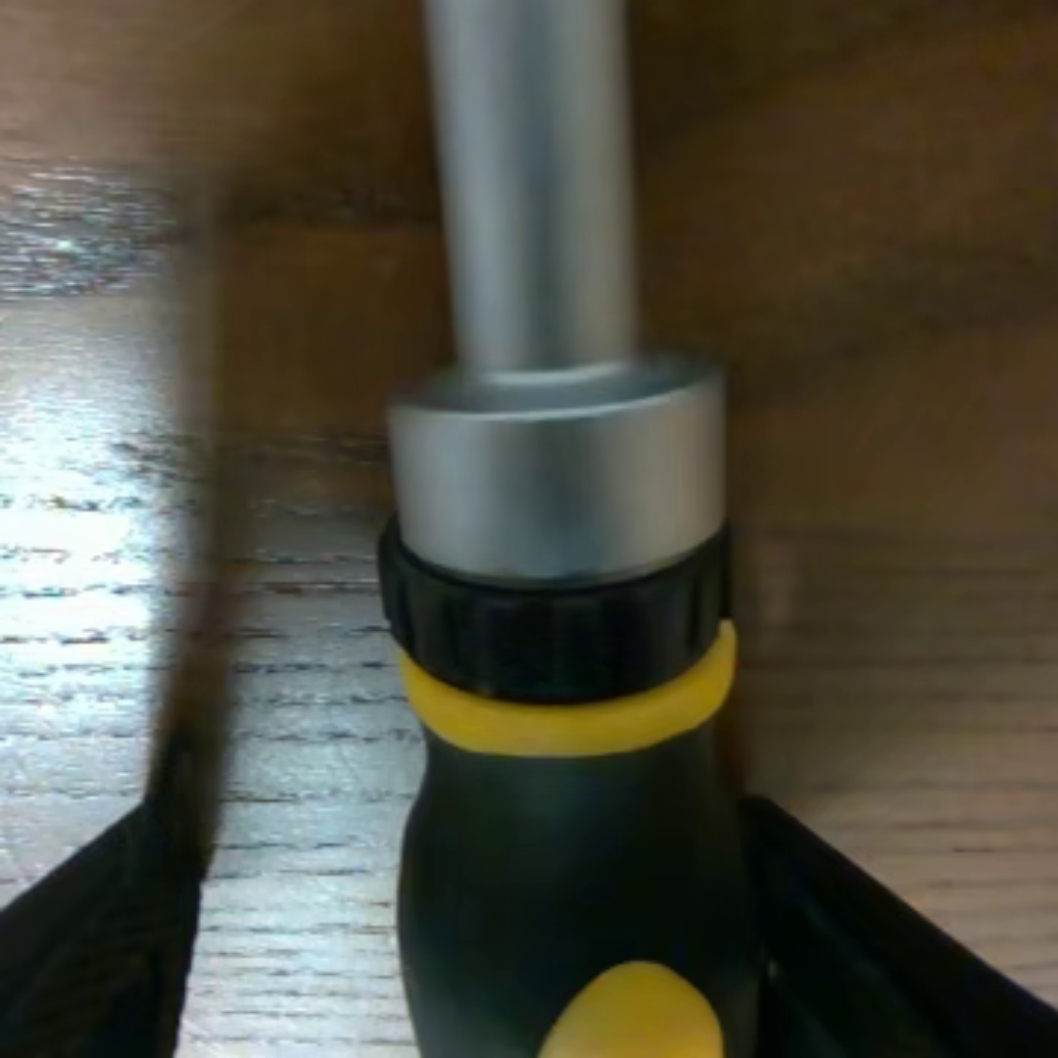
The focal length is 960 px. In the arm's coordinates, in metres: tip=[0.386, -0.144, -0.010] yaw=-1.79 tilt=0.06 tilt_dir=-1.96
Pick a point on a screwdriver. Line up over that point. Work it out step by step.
Screwdriver: pixel (580, 944)
Spot straight below the gripper: (446, 852)
Offset right in the image ≈ 0.008 m
Offset up in the image ≈ 0.018 m (as if seen from straight overhead; perspective puts the point's pixel below the landing spot)
Image right, in the arm's axes = (cos(yaw), sin(yaw)) = (cos(-1.79), sin(-1.79)) = (-0.217, -0.976)
Image up, in the arm's axes = (-sin(yaw), cos(yaw)) = (0.976, -0.217)
Move = offset right × image right + offset up × image up = 0.008 × (-0.217, -0.976) + 0.018 × (0.976, -0.217) = (0.016, -0.012) m
Goal = tip + move = (0.386, -0.144) + (0.016, -0.012) = (0.402, -0.156) m
Length of the move = √(0.016² + (-0.012)²) = 0.02000 m
Lined up before the move (within 0.02 m)? 0.02000 ≥ 0.02, so no
